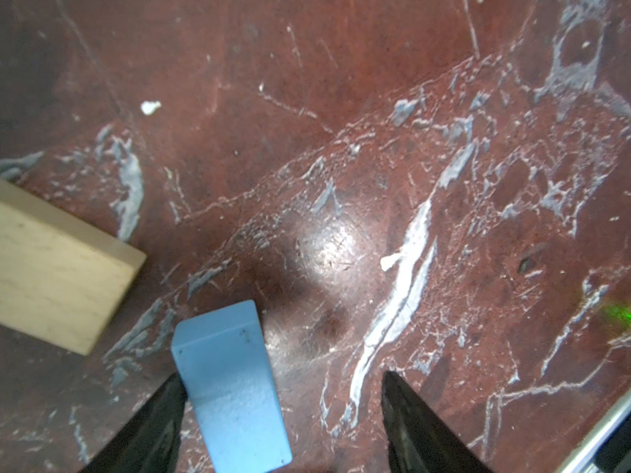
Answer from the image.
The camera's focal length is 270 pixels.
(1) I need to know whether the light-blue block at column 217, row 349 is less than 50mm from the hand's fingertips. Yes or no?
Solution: yes
